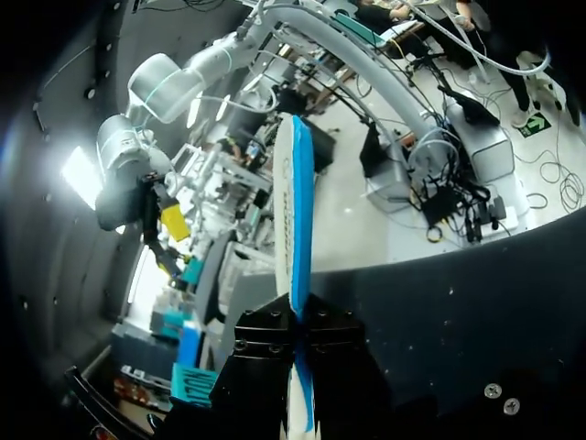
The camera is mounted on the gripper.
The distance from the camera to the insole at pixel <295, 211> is 9 cm.
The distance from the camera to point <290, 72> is 313 cm.
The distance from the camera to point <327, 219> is 171 cm.
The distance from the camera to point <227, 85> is 415 cm.
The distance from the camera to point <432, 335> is 12 cm.
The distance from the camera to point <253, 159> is 228 cm.
